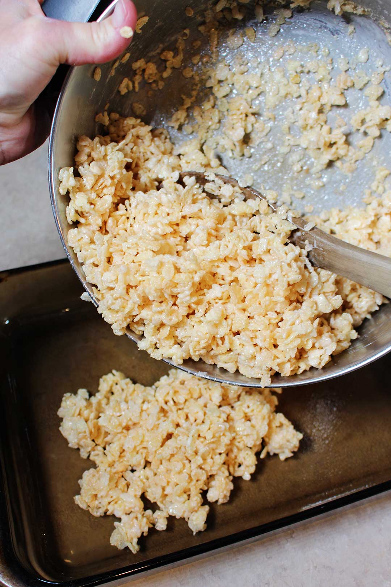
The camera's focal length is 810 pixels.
- What would a ruler say the rice krispie treat mixture at (207, 260) is, lengthwise?
- Around 20.0 centimeters
